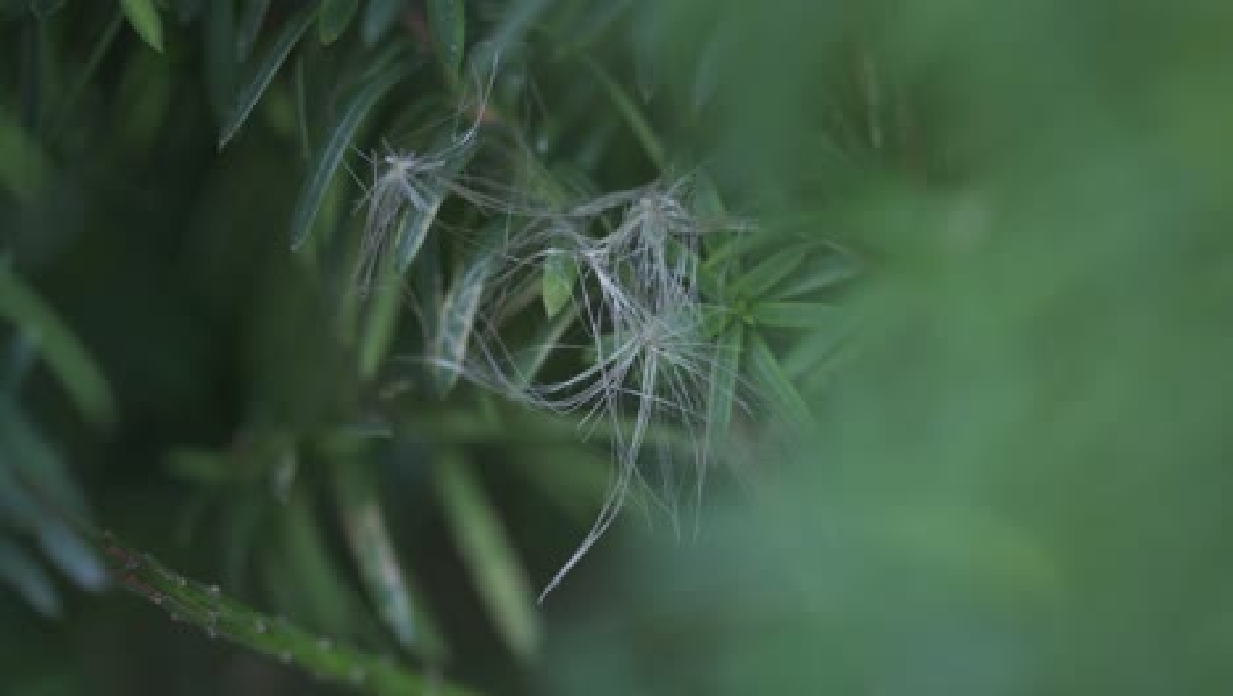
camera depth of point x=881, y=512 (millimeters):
161
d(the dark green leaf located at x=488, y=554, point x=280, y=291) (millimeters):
42
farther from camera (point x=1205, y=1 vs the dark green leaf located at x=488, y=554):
dark green leaf located at x=488, y=554
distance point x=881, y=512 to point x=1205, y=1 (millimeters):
44
